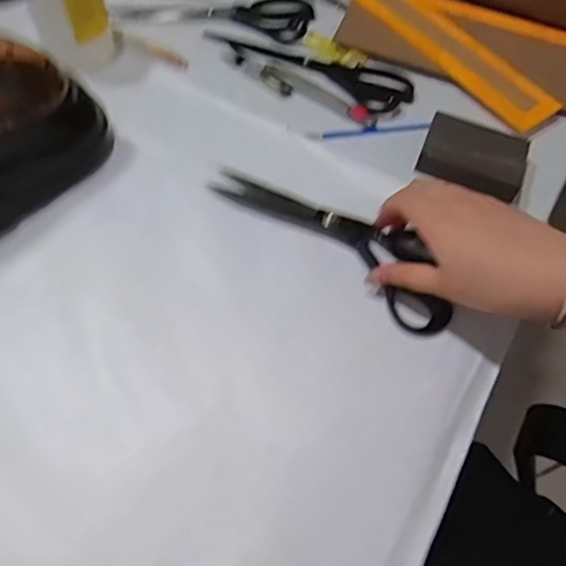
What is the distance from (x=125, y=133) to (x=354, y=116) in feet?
0.769

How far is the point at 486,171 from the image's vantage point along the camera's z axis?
0.513 meters

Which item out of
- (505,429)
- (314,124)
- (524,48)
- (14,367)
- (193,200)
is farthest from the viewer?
(505,429)

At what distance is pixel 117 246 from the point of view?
1.546ft

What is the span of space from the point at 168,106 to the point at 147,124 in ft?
0.108

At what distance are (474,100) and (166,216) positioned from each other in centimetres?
35.9

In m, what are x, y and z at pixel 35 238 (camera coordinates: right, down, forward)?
(-0.210, -0.038, 0.464)

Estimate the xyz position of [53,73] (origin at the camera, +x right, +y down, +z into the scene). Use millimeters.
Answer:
(-207, -190, 492)

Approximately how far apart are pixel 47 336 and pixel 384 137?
371 millimetres

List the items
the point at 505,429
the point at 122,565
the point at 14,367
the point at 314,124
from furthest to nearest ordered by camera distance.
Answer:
the point at 505,429
the point at 314,124
the point at 14,367
the point at 122,565

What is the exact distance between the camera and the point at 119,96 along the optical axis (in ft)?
1.847

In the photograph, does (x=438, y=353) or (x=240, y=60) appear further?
(x=240, y=60)

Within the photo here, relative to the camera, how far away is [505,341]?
0.434 m

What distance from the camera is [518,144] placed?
53.5 centimetres

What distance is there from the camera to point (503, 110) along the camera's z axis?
22.86 inches

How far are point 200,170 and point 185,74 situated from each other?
0.144 metres

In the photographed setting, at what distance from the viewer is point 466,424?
0.400m

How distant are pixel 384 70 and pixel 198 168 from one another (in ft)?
0.840

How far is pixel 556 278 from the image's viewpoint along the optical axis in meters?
0.368

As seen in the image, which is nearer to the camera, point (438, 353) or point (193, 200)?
point (438, 353)

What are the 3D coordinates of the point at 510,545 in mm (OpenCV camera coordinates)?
(181, 209, 435)

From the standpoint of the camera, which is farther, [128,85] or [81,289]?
[128,85]

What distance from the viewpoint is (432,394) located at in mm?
411
